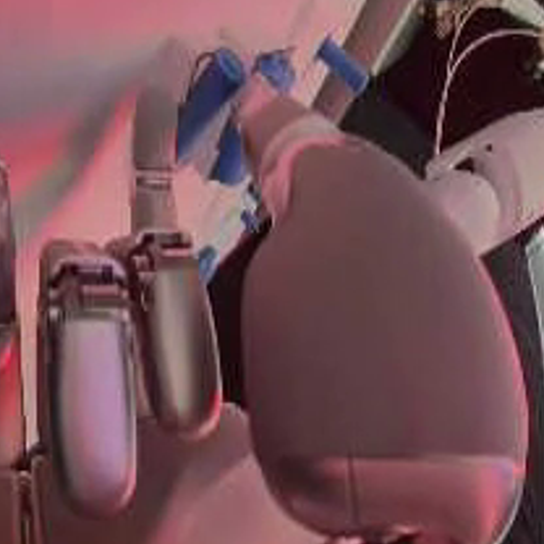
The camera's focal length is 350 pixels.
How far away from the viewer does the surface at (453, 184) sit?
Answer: ~14.5 in
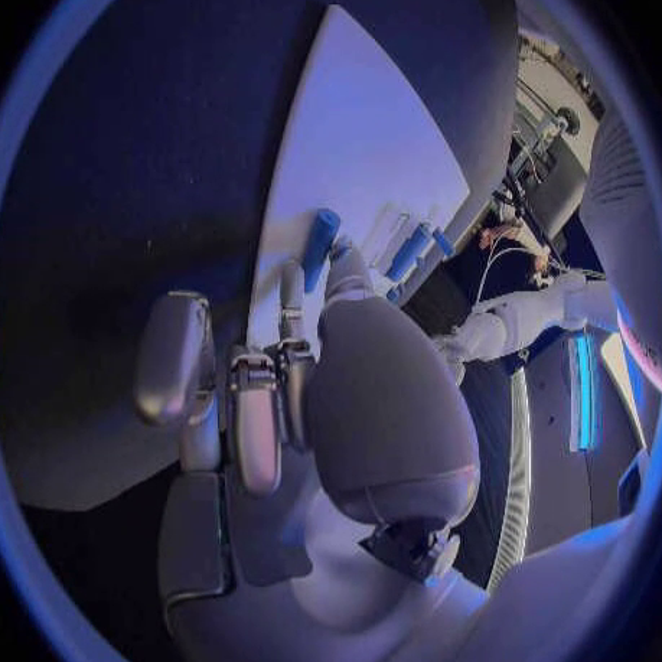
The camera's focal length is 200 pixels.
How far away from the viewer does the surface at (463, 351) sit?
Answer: ~14.9 in
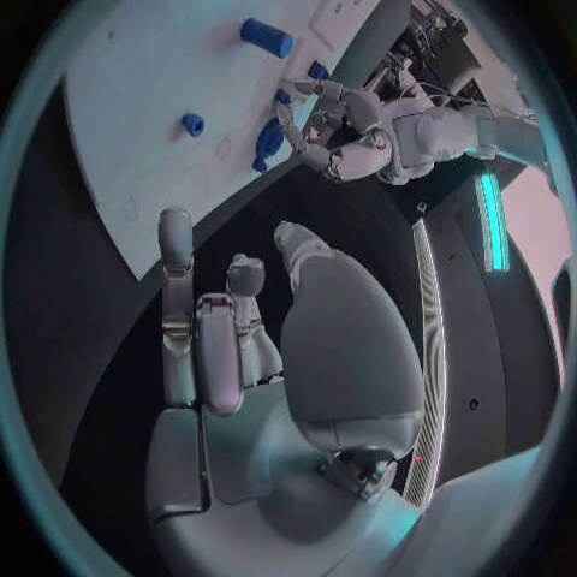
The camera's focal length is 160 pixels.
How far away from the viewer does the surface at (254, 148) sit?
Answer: ~8.1 in
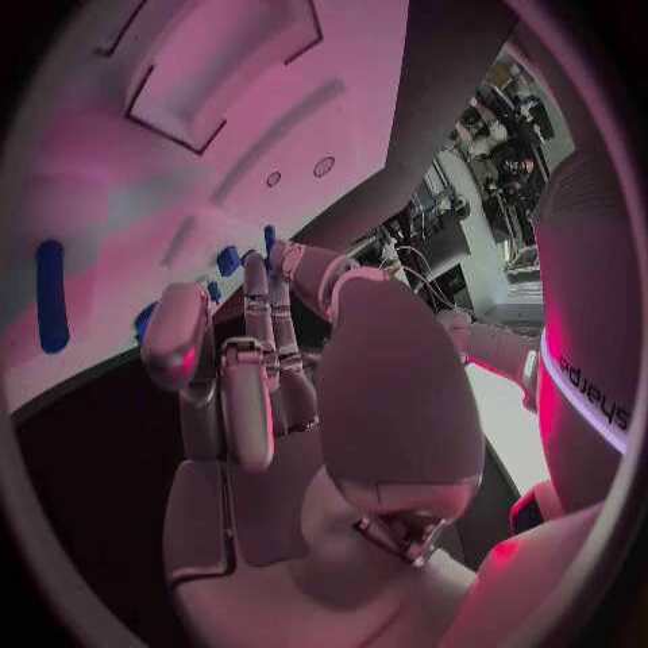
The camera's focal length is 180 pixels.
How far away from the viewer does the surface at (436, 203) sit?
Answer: ~44.3 in
